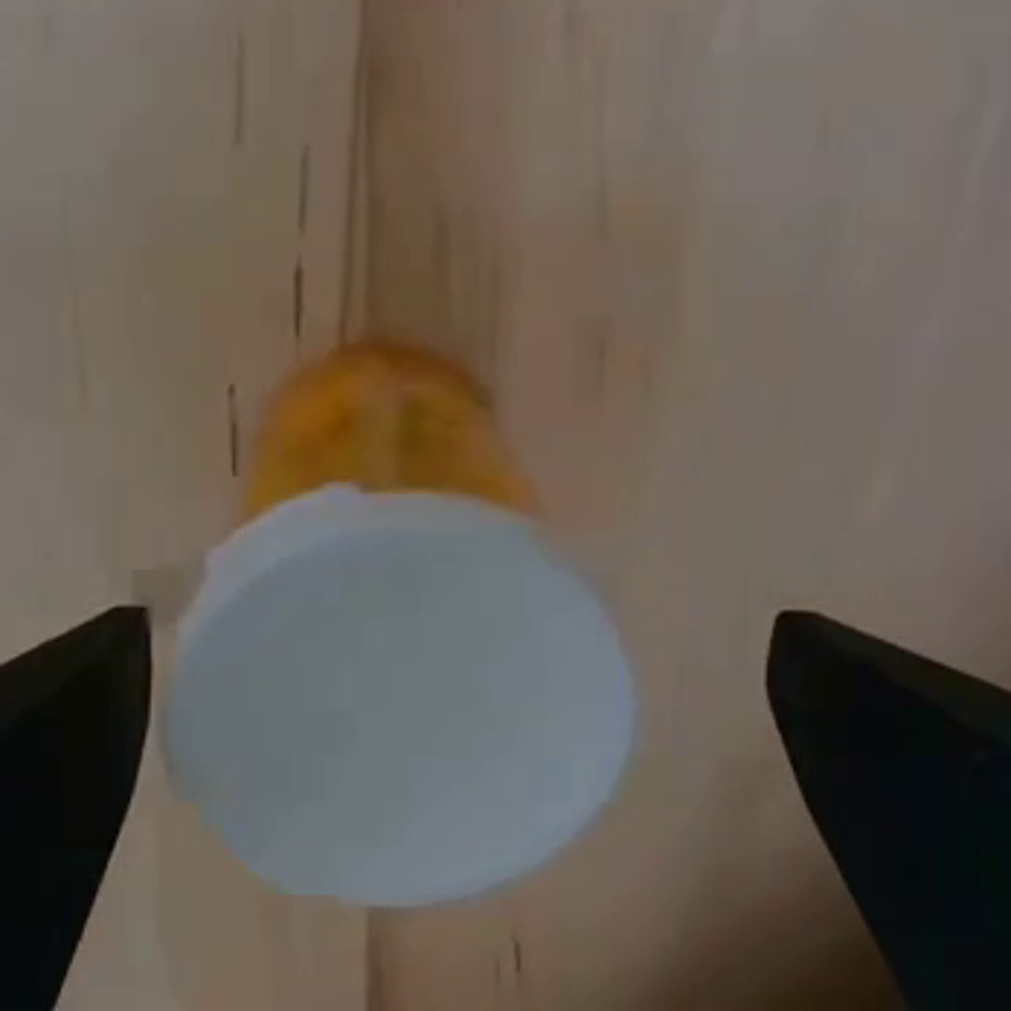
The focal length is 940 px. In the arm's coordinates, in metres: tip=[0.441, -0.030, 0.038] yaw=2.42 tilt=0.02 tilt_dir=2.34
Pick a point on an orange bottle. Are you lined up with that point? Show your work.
Orange bottle: at (393, 678)
Spot straight below the gripper: (479, 660)
Error right in the image ≈ -0.010 m
Error up in the image ≈ 0.011 m
Image right, in the arm's axes = (cos(yaw), sin(yaw)) = (cos(2.42), sin(2.42)) = (-0.751, 0.661)
Image up, in the arm's axes = (-sin(yaw), cos(yaw)) = (-0.661, -0.751)
Move = error right × image right + error up × image up = -0.010 × (-0.751, 0.661) + 0.011 × (-0.661, -0.751) = (0.000, -0.015) m
Target = tip + move = (0.441, -0.030) + (0.000, -0.015) = (0.441, -0.045) m
Length of the move = √(0.000² + (-0.015)²) = 0.015 m
Lined up (within 0.02 m)? 0.015 < 0.02, so yes
